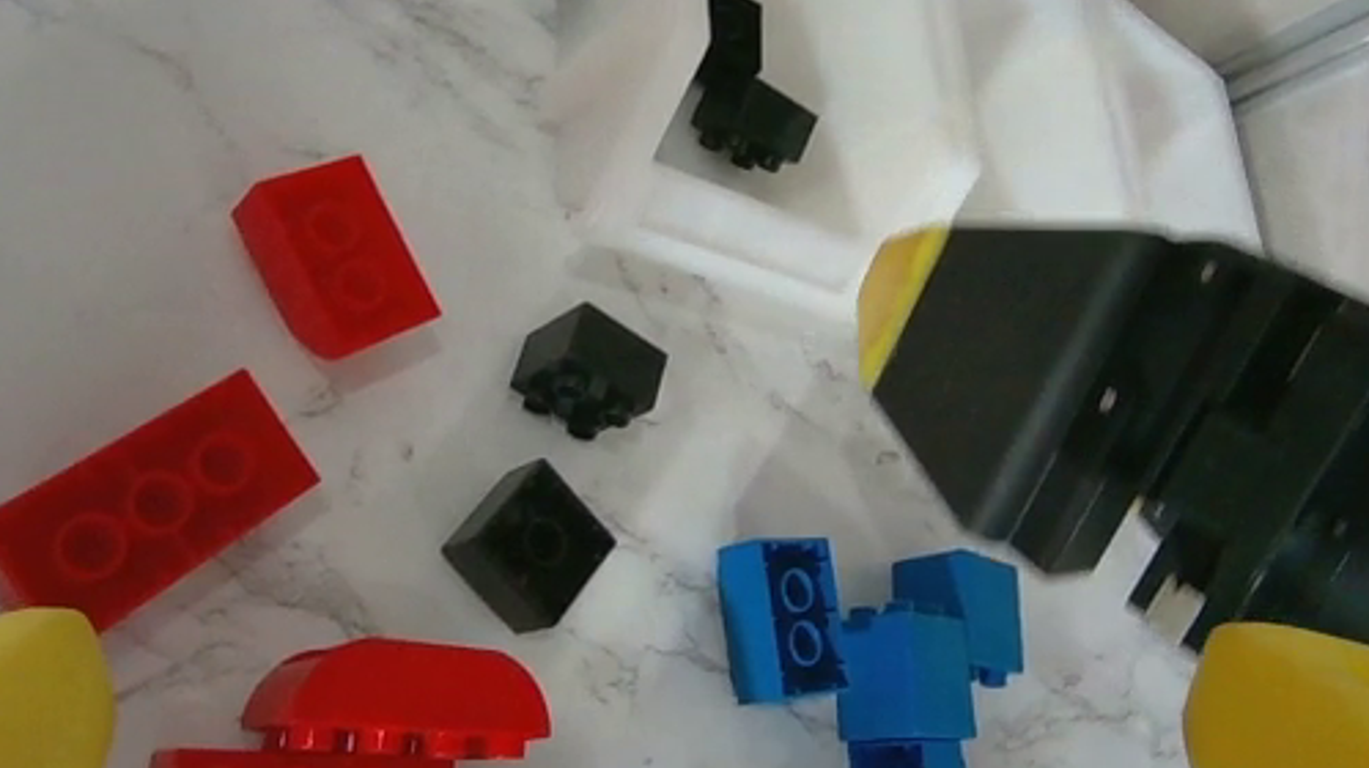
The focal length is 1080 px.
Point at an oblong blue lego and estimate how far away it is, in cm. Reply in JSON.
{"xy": [777, 582], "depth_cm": 33.1}
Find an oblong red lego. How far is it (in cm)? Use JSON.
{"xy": [360, 698], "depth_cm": 22.8}
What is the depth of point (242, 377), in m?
0.24
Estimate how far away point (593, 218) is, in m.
0.32
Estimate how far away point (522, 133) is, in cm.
35.0
